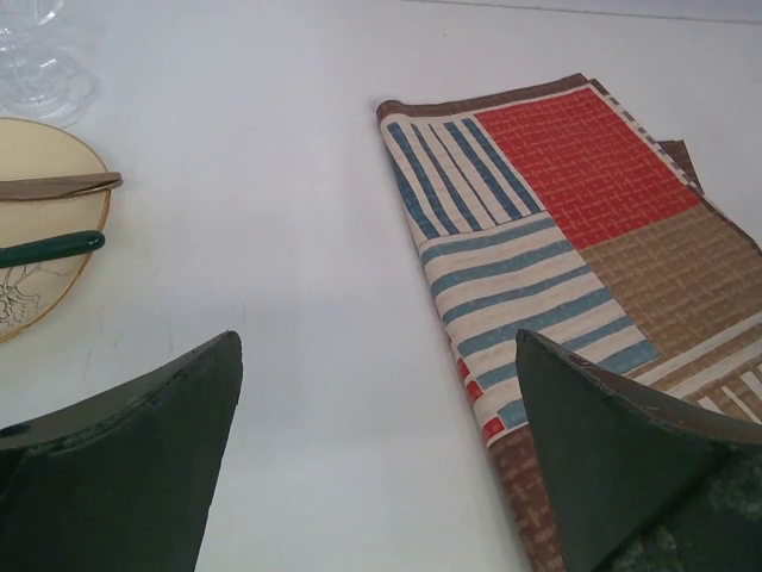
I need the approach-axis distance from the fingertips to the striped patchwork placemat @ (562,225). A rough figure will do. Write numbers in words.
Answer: twenty-one centimetres
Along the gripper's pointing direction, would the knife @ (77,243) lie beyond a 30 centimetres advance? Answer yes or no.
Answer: no
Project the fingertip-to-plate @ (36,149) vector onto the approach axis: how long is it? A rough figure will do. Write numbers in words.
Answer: twenty-two centimetres
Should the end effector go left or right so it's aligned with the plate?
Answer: left
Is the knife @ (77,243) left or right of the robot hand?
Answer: left
